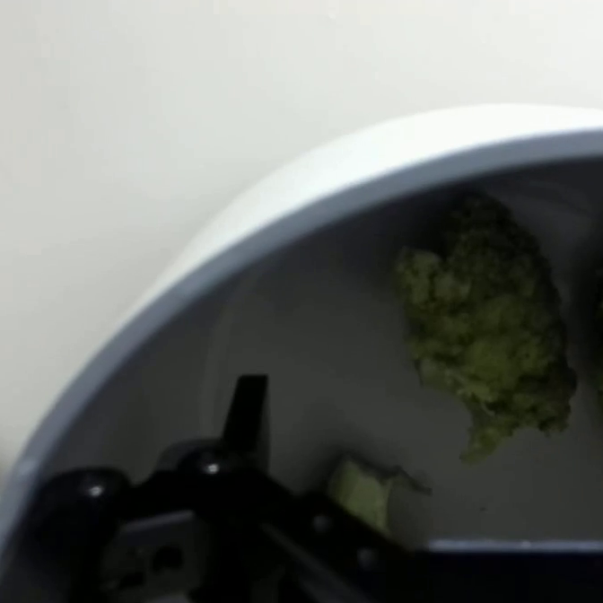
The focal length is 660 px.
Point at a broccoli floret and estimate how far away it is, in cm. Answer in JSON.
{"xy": [476, 290], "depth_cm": 17.3}
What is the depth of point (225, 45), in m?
0.184
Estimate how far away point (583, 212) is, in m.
0.190
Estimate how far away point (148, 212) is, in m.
0.200
